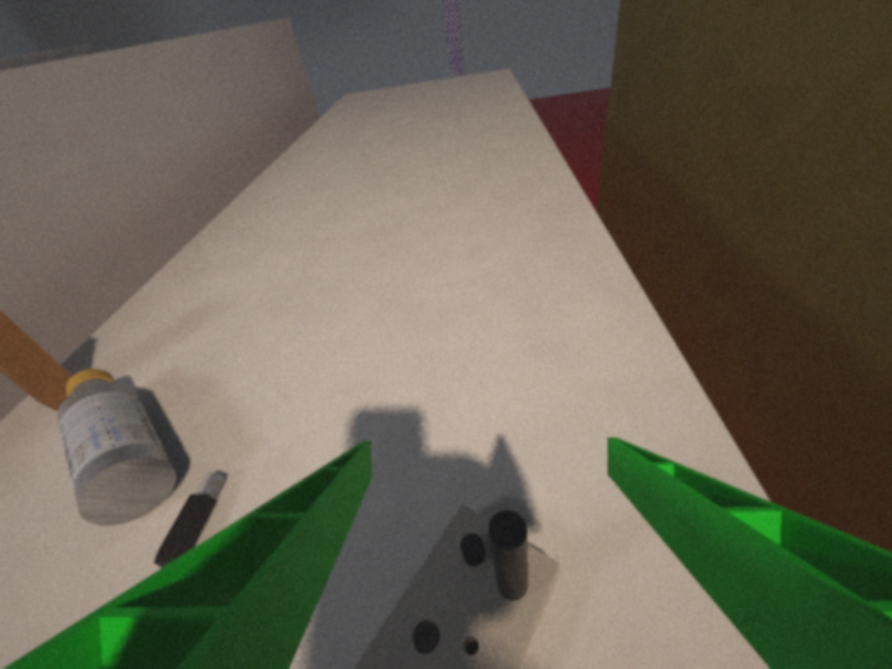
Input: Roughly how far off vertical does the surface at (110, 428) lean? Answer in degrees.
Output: 66 degrees
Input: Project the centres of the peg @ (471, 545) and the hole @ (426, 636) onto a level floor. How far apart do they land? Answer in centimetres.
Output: 3.9 centimetres
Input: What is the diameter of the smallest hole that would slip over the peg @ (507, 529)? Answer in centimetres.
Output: 1.4 centimetres
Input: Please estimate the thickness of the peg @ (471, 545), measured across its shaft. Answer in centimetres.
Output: 1.1 centimetres
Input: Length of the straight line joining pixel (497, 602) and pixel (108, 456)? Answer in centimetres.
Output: 23.6 centimetres
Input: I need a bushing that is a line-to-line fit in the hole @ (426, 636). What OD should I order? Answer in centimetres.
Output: 1.2 centimetres
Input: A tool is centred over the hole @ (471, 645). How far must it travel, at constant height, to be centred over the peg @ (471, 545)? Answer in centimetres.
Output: 3.6 centimetres
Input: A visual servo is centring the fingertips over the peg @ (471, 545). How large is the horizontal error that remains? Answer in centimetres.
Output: 1.5 centimetres
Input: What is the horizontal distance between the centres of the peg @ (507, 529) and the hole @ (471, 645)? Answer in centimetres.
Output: 3.0 centimetres
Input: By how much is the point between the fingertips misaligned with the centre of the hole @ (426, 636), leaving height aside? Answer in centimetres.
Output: 4.3 centimetres
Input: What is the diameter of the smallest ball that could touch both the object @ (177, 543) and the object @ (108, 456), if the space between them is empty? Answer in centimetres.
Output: 1.7 centimetres
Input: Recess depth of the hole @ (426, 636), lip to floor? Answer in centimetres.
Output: 1.2 centimetres
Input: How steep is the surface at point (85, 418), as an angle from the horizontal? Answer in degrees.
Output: 1 degree
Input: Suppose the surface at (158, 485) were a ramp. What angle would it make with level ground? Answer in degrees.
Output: 90 degrees
